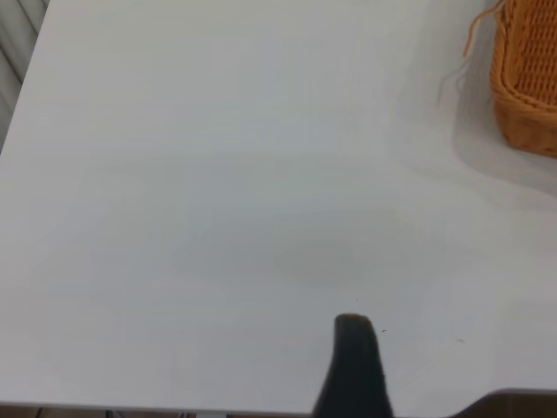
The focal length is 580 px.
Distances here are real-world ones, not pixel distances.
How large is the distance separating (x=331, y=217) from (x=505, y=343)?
0.16 meters

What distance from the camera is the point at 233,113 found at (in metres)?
0.56

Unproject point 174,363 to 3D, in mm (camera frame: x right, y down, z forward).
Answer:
(-77, 115, 436)

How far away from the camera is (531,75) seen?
0.56m

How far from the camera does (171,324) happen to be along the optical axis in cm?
45.3

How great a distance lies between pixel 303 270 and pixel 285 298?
2.8 cm

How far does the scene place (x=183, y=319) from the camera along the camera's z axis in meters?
0.45

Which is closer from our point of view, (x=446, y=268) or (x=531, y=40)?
(x=446, y=268)

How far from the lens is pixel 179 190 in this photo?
20.35 inches

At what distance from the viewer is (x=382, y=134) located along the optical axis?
537 millimetres

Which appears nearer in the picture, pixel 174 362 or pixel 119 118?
pixel 174 362

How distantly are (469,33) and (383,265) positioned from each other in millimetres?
280

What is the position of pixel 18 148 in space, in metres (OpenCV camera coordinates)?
(-0.240, -0.056, 0.548)

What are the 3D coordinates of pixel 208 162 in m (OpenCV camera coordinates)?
(-0.064, -0.043, 0.531)

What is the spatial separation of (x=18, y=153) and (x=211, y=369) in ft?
0.91

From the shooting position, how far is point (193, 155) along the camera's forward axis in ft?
1.76

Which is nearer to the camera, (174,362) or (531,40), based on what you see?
(174,362)

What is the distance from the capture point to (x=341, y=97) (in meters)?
0.56

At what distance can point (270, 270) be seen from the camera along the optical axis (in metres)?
0.47

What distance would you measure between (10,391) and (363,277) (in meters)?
0.28

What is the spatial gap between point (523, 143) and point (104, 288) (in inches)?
14.60
